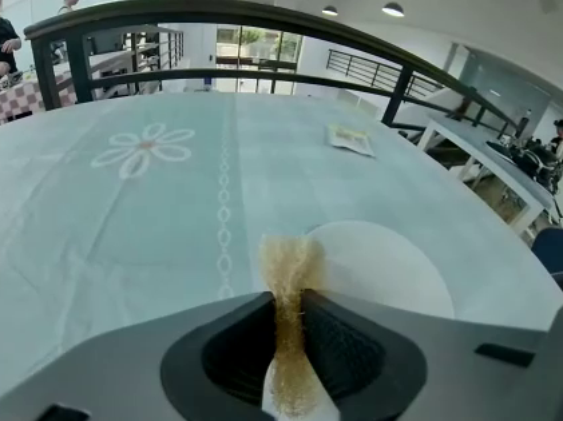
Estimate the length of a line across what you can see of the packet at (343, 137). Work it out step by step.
Real size ≈ 8.7 cm
Opposite edges: (327, 133), (370, 145)
Size in pixels = √((370 − 327)² + (145 − 133)²) = 45 px
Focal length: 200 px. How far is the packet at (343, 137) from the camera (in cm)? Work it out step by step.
Depth = focal length × real size / size in pixels = 200 × 8.7 / 45 = 38.7 cm
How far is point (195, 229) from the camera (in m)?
0.172
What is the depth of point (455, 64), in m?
3.374
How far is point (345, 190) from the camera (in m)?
0.253
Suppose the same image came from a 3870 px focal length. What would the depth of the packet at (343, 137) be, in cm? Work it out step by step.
Depth = focal length × real size / size in pixels = 3870 × 8.7 / 45 = 748.2 cm
